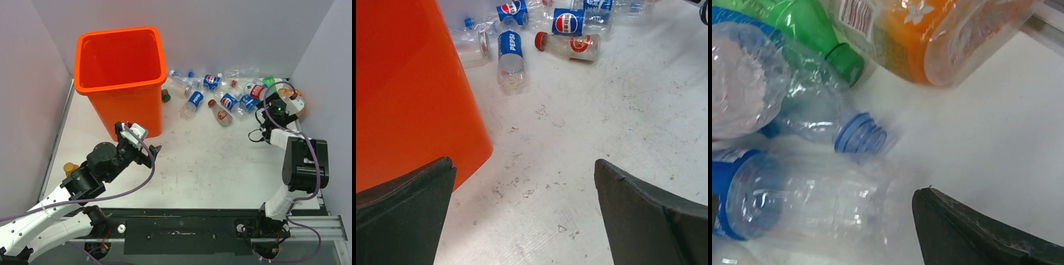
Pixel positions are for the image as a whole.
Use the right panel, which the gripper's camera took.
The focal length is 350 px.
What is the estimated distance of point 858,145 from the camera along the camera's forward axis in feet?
0.754

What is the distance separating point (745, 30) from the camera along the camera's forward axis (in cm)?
19.1

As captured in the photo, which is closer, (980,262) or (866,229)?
(980,262)

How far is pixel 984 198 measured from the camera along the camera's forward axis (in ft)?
0.725

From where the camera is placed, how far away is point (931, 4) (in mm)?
198

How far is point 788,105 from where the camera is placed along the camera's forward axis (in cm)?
23.7

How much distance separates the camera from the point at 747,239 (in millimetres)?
220

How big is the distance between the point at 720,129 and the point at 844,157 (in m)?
0.093

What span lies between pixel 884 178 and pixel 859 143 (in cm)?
3.1

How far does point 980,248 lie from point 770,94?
0.488 feet

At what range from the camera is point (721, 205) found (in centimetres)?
19.7

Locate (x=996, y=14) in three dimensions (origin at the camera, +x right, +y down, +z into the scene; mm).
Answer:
(61, -68, 224)

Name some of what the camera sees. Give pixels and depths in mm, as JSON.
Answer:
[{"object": "orange bottle", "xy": [934, 5], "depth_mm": 198}, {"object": "blue label", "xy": [712, 178], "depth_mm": 205}]

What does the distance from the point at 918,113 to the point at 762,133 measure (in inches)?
4.72

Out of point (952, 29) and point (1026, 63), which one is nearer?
point (952, 29)

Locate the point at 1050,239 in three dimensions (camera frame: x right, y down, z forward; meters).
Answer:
(0.086, 0.058, 0.206)

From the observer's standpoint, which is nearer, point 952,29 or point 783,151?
point 952,29

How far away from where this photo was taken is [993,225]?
0.104 m
